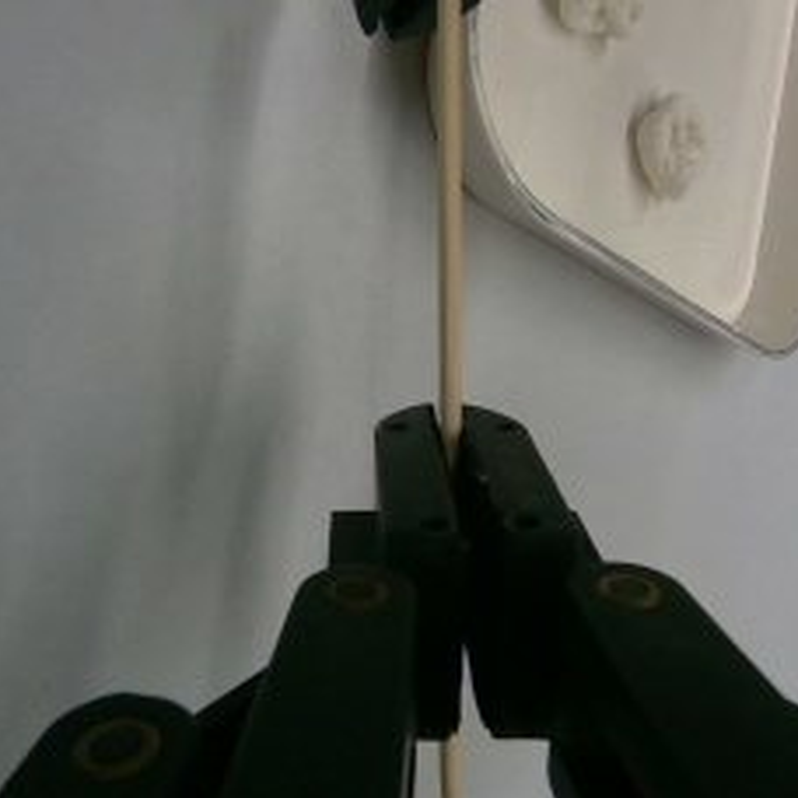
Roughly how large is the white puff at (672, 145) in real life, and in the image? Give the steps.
True span ≈ 1.9 cm
Endpoints: (655, 111), (691, 183)
Apparent span = √((691 − 655)² + (183 − 111)²) = 80 px
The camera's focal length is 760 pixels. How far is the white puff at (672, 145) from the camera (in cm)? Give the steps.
Distance = focal length × true span / apparent span = 760 × 1.9 / 80 = 18.1 cm
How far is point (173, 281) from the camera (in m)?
0.113
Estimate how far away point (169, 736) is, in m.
0.054
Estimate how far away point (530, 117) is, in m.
0.158
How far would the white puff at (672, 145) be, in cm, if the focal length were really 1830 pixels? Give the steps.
Distance = focal length × true span / apparent span = 1830 × 1.9 / 80 = 43.5 cm
